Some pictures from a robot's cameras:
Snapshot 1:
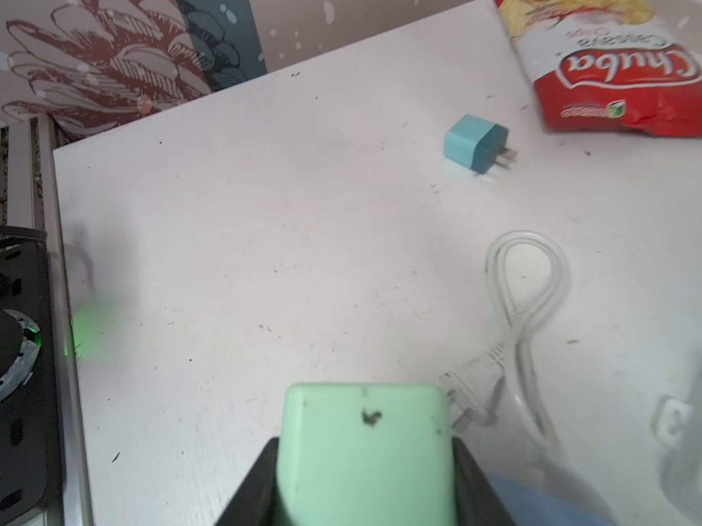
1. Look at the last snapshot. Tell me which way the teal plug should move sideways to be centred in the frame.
Left.
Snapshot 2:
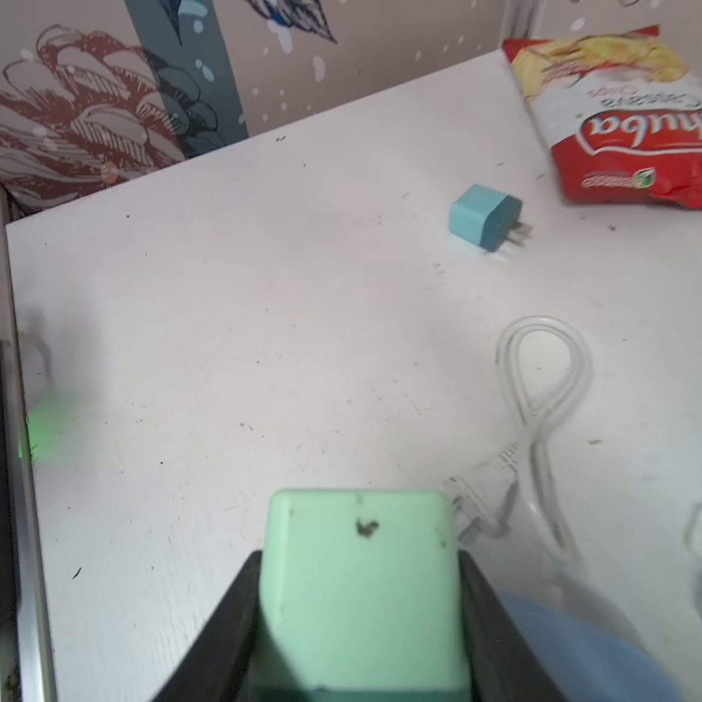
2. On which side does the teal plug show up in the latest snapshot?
Right.
